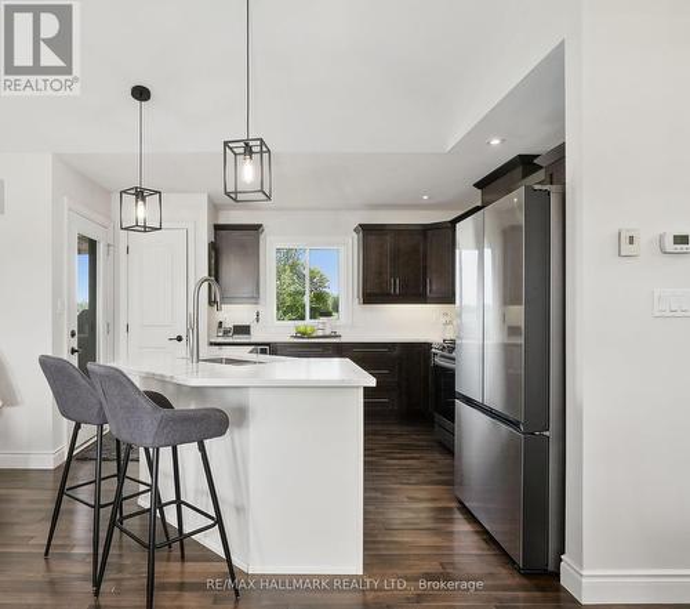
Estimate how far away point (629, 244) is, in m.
2.111
